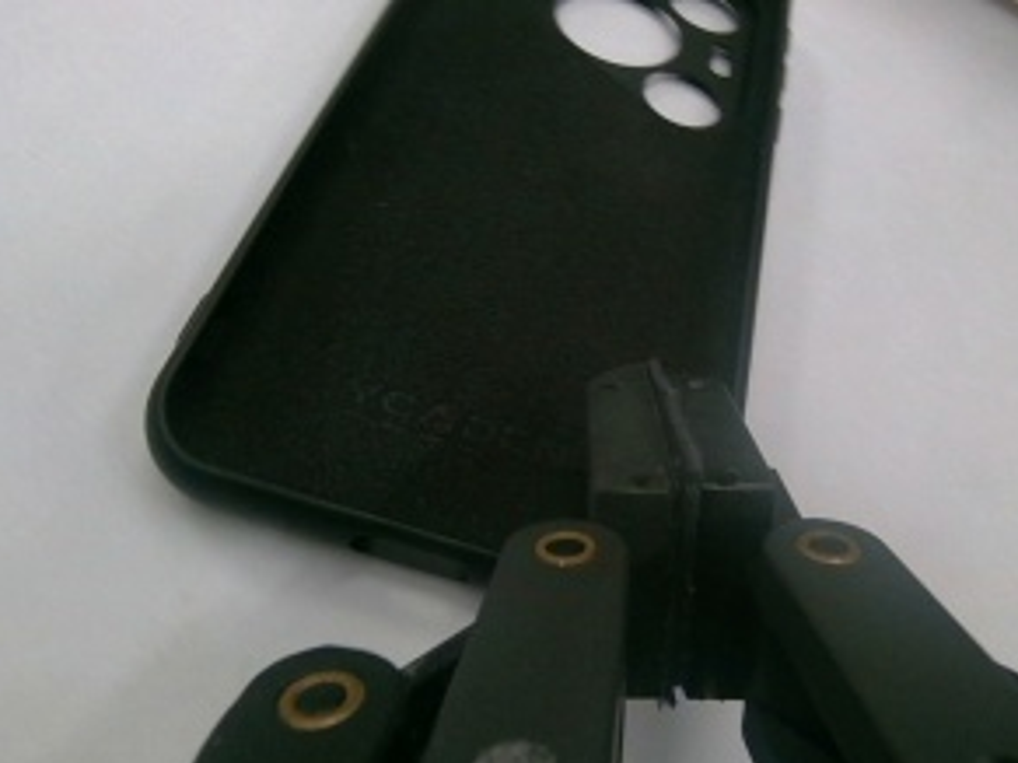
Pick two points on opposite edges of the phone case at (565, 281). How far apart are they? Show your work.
Real size ≈ 8.5 cm
Endpoints: (247, 241), (754, 305)
Size in the image = √((754 - 247)² + (305 - 241)²) = 511 px
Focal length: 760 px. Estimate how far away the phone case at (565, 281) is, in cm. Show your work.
Depth = focal length × real size / size in the image = 760 × 8.5 / 511 = 12.6 cm
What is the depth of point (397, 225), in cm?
12.3
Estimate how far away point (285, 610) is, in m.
0.10
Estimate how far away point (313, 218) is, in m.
0.12
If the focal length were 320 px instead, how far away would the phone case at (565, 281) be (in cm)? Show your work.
Depth = focal length × real size / size in the image = 320 × 8.5 / 511 = 5.3 cm
